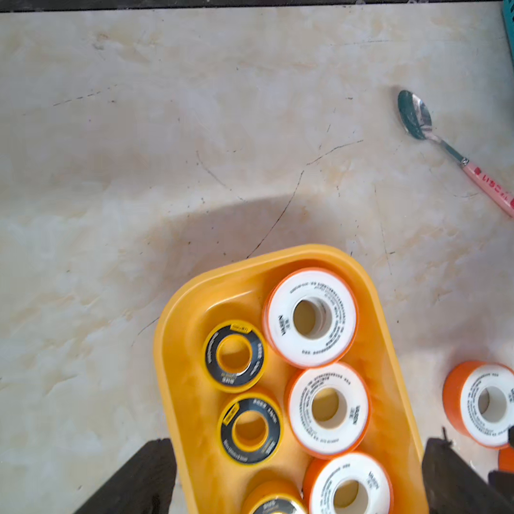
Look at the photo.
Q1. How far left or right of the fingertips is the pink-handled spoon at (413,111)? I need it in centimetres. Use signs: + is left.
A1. -12

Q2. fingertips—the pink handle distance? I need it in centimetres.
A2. 34

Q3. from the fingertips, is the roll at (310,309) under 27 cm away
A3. yes

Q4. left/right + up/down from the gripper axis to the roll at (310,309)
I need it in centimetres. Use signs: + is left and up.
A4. [-2, -5]

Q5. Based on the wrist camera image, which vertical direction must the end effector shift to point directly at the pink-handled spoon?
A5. up

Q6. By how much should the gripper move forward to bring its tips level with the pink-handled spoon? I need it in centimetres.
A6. 29

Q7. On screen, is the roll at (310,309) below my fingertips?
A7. no

